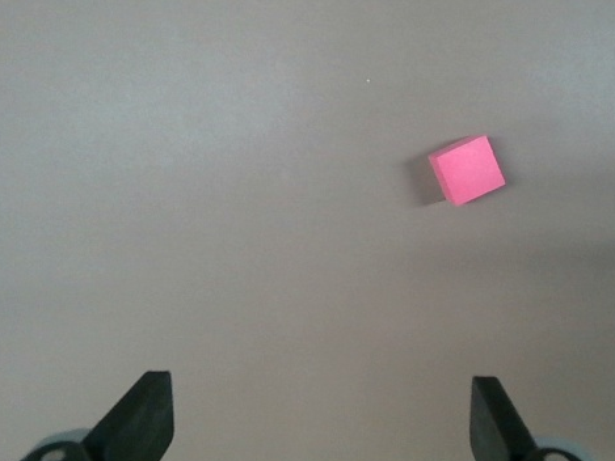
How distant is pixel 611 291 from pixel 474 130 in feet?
0.88

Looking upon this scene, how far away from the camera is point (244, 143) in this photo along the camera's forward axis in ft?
2.02

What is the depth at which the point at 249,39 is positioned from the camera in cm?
59.4

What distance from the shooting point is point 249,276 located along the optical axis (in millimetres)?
647

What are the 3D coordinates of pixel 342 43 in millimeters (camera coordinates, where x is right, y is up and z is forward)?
(42, 218, 584)

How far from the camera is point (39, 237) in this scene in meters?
0.66

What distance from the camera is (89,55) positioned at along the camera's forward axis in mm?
616

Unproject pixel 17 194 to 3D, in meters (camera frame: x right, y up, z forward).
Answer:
(-0.356, 0.045, 0.657)

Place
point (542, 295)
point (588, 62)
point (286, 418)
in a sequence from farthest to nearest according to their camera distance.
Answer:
point (286, 418) > point (542, 295) > point (588, 62)

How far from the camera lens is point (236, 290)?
652 millimetres

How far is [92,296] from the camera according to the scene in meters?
0.67

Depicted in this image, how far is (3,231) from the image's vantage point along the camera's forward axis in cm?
66.8

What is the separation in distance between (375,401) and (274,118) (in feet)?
1.25

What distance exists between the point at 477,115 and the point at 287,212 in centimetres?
25.6

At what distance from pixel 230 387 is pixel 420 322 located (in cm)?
26.0

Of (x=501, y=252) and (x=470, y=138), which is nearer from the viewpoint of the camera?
(x=470, y=138)

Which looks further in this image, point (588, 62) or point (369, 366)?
point (369, 366)

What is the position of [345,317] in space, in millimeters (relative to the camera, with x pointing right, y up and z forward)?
(49, -110, 645)

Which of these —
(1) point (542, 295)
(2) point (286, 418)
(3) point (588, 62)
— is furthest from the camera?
(2) point (286, 418)

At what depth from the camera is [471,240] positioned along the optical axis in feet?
2.00

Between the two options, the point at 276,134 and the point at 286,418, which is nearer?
the point at 276,134

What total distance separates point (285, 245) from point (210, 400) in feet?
0.76

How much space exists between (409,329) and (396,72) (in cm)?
31.7
